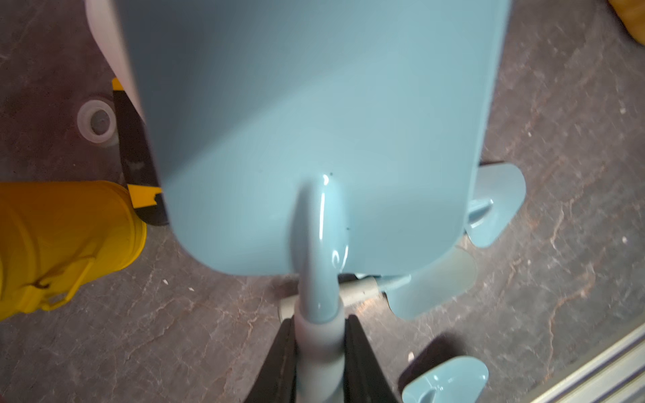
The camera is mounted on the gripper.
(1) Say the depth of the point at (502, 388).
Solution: ~25.4 centimeters
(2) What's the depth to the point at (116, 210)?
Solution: ~21.3 centimeters
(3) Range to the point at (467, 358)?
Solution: ~22.5 centimeters
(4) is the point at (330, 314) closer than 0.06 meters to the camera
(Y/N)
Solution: N
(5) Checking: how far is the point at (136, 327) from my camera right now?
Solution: ~25.2 centimeters
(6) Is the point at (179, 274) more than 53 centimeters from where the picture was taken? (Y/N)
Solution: N
